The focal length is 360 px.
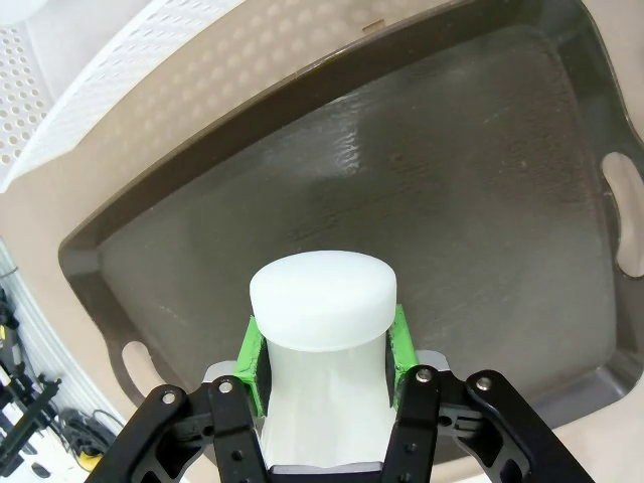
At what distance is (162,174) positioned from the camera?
0.20 m

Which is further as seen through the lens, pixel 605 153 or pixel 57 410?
pixel 57 410

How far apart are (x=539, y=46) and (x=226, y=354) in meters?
0.30

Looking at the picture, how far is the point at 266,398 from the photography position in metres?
0.12

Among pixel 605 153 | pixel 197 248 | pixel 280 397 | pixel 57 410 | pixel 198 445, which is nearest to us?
pixel 198 445

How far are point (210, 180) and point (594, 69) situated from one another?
228mm

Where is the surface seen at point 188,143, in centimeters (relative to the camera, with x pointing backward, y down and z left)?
(-18.0, -5.6, 7.1)

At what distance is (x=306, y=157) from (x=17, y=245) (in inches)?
12.70

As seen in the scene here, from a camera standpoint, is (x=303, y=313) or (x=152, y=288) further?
(x=152, y=288)

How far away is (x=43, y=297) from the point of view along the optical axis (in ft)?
0.99

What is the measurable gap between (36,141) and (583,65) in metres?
0.29

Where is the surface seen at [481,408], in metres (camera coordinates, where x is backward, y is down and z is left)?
(-0.090, 0.045, -0.045)

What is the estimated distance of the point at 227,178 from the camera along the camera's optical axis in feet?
0.70

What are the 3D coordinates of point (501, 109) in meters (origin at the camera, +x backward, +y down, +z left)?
(-0.169, -0.075, -0.095)

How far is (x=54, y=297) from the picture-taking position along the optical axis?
298 mm

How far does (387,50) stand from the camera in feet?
0.51

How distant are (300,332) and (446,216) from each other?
0.405 feet

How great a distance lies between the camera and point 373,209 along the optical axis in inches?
8.06

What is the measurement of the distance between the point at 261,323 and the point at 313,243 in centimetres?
10.3

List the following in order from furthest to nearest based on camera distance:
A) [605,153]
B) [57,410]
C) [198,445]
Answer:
1. [57,410]
2. [605,153]
3. [198,445]

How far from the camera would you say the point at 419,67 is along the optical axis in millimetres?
169

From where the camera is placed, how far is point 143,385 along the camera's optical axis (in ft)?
0.95

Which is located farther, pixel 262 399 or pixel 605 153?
pixel 605 153
